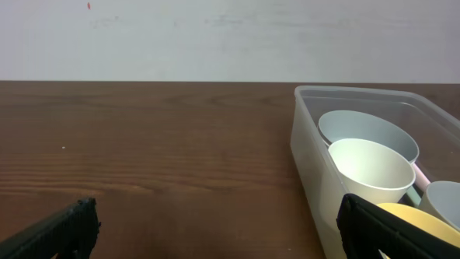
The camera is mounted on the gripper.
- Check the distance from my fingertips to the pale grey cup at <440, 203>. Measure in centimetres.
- 22.9 centimetres
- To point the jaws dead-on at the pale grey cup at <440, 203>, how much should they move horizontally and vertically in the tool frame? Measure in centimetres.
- 19.3 centimetres right, then 8.5 centimetres down
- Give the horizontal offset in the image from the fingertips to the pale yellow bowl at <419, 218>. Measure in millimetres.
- 161 millimetres right
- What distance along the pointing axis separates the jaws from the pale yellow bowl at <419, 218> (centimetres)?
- 7.0 centimetres
